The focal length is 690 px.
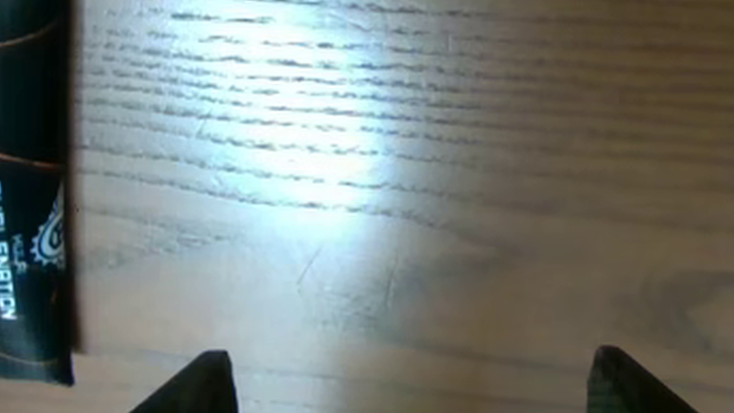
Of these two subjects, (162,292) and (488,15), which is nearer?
(488,15)

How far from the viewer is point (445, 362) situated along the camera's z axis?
24.5 cm

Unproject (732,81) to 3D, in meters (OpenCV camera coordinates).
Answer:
(0.093, -0.032, 0.168)

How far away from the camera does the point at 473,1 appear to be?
0.524 ft

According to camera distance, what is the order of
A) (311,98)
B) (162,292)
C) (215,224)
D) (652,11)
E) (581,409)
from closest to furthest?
(652,11) < (311,98) < (215,224) < (162,292) < (581,409)

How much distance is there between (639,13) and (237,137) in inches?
4.28

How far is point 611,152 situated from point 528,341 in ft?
0.262

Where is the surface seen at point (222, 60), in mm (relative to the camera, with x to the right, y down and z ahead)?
(-36, -37, 175)

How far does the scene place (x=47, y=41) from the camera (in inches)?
6.61

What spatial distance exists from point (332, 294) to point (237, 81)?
0.080m

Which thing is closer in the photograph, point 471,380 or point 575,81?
point 575,81

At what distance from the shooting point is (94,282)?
0.759 feet

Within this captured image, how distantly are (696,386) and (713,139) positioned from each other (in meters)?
0.108

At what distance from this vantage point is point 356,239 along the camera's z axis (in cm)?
21.1

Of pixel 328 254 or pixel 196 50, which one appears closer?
pixel 196 50

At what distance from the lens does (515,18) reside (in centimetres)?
16.2

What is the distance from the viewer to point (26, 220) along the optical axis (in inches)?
7.62

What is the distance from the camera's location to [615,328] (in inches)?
8.99

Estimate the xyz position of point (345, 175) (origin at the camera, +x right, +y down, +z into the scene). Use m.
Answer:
(-0.006, -0.009, 0.196)

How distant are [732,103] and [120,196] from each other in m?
0.172

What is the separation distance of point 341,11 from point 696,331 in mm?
158

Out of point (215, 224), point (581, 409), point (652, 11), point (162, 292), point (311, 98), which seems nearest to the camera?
point (652, 11)

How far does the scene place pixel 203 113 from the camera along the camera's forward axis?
18.7cm
